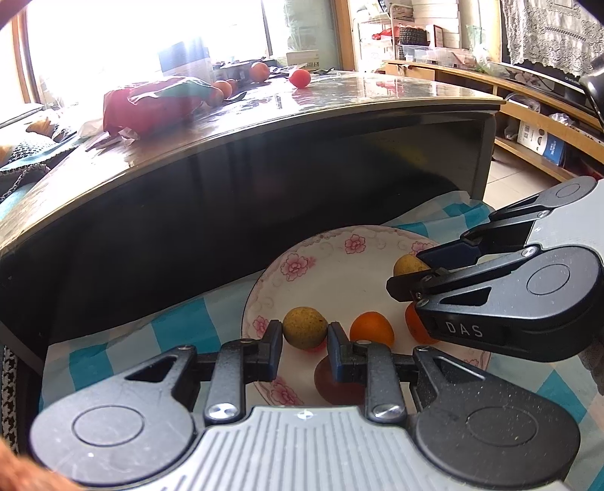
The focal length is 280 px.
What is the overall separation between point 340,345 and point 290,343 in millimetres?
43

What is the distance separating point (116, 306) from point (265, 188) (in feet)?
0.57

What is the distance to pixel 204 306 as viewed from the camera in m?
0.23

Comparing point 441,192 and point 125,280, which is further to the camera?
point 441,192

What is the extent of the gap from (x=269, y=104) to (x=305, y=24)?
8.766 ft

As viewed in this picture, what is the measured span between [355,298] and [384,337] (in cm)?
5.6

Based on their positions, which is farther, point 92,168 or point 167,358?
point 92,168

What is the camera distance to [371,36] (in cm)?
155.7

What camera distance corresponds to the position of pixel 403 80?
32.5 centimetres

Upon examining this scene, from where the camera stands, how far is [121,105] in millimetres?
175

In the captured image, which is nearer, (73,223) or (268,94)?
(73,223)

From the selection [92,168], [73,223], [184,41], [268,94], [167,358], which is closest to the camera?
[167,358]

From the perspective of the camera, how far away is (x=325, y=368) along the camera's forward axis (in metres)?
0.16

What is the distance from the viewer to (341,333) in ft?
0.42

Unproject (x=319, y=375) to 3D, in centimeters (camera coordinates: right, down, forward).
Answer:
(1.0, 6.9, 16.1)

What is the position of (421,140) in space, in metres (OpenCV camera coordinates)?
(0.117, -0.120, 0.244)

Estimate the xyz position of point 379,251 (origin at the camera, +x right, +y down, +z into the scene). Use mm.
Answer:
(68, -9, 247)

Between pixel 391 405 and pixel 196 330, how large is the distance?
0.654 ft

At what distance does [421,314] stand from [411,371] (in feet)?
0.12

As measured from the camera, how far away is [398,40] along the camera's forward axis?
133.7 cm

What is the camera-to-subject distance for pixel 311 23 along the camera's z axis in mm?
1934

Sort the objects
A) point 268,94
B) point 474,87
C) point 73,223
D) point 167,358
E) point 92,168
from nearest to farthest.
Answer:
point 167,358, point 73,223, point 92,168, point 268,94, point 474,87

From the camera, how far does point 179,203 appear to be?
0.606 ft
